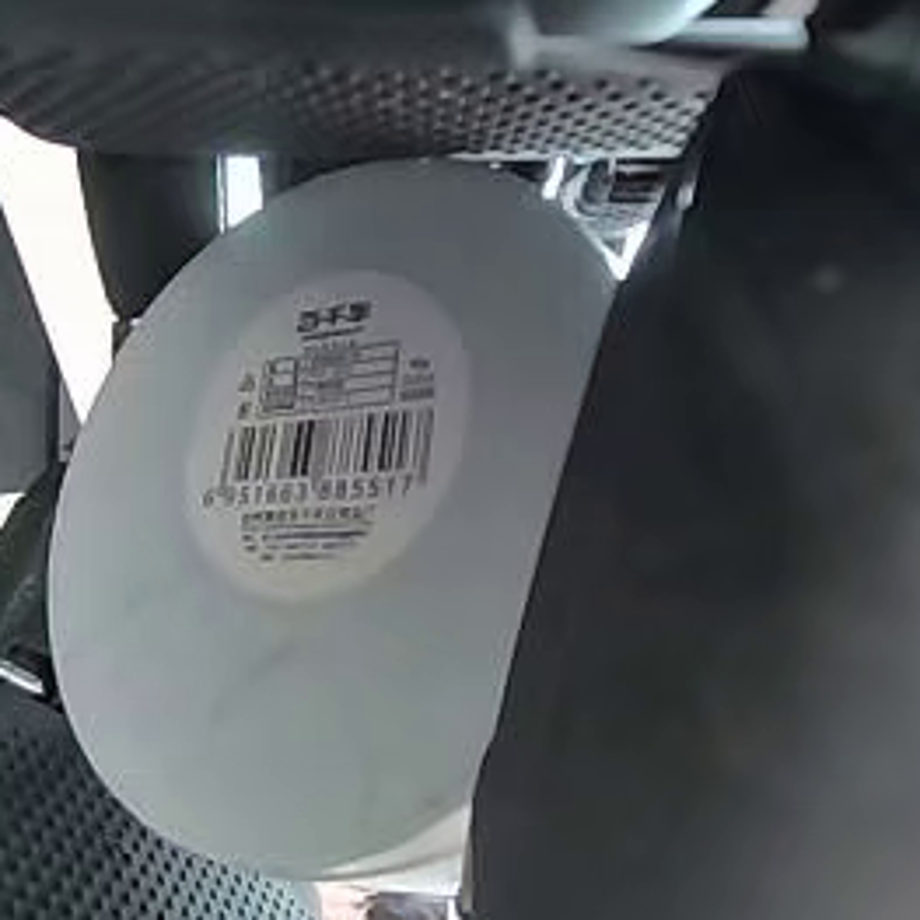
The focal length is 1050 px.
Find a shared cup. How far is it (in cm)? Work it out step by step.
Pixel: (281, 669)
Endpoints: (207, 855), (401, 161)
Size in pixels = √((401 − 207)² + (855 − 161)²) = 721 px
Actual size ≈ 5.9 cm
Distance = focal length × actual size / size in pixels = 1050 × 5.9 / 721 = 8.6 cm
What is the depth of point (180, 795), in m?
0.083
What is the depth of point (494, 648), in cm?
7.4
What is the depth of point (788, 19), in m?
0.057
